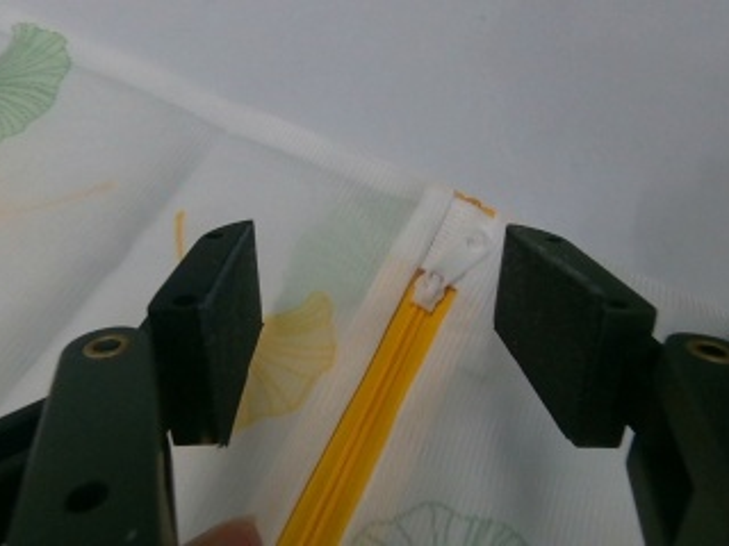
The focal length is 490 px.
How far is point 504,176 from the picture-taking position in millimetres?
157

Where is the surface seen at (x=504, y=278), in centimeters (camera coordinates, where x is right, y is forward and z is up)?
(3.0, 10.6, -0.1)

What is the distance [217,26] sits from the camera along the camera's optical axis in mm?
174

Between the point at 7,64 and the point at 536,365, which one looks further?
the point at 7,64

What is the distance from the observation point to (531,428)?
0.389 feet

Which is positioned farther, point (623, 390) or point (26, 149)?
point (26, 149)

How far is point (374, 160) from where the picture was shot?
0.500 ft

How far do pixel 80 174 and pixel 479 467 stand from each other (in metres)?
0.130

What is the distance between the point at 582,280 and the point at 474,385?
49 mm

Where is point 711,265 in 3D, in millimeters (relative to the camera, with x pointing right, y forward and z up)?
(103, 150, 2)

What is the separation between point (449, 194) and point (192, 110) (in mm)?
84

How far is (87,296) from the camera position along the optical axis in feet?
0.386

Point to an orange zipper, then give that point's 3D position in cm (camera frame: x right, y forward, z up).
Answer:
[365, 419], at (0.0, 11.3, -3.4)

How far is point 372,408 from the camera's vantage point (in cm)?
11.5

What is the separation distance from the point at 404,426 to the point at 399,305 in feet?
0.099

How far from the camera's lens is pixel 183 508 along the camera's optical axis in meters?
0.099

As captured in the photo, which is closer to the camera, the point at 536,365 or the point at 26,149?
the point at 536,365

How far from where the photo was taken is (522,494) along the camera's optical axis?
4.37 inches
